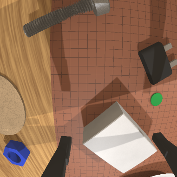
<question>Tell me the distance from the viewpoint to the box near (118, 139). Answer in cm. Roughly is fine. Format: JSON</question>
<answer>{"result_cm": 13}</answer>
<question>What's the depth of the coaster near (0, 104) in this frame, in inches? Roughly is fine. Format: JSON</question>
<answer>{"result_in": 6}</answer>
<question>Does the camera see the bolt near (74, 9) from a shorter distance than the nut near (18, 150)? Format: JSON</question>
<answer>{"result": true}</answer>
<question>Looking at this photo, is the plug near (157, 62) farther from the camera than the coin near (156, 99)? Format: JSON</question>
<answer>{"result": false}</answer>
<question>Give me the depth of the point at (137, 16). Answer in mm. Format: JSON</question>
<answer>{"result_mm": 130}</answer>
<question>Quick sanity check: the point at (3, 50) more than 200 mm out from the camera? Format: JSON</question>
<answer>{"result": false}</answer>
